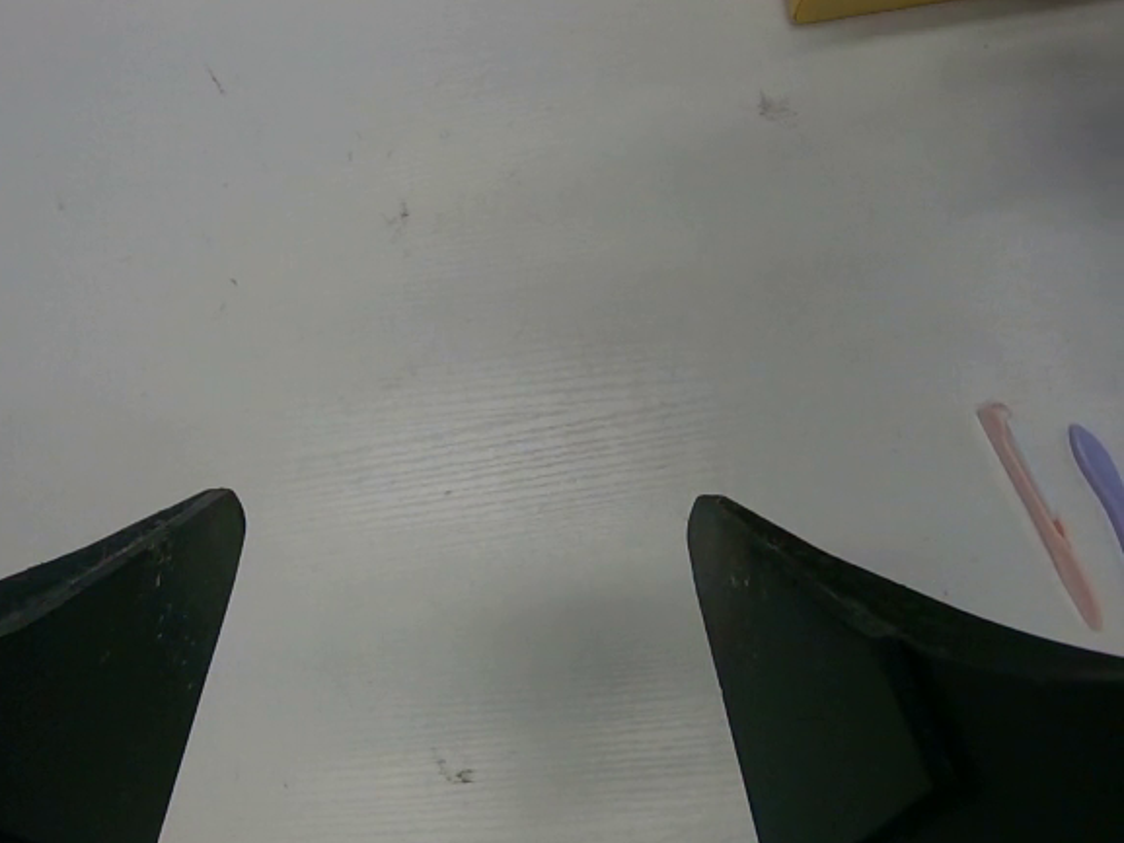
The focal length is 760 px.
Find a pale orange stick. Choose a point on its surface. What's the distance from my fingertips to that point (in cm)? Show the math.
Where the fingertips would meet: at (464, 507), depth: about 14.9 cm
Pale orange stick: at (992, 417), depth: about 34.5 cm
Ahead = object depth - fingertip depth = 34.5 - 14.9 = 19.6 cm
Right of the fingertips: about 23.4 cm
Down from the fingertips: about -1.9 cm
Straight-line distance = sqrt(ahead^2 + right^2 + down^2) = sqrt(19.6^2 + 23.4^2 + (-1.9)^2) = 30.6 cm
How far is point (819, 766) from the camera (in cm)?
9.2
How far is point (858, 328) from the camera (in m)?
0.357
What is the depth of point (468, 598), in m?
0.358
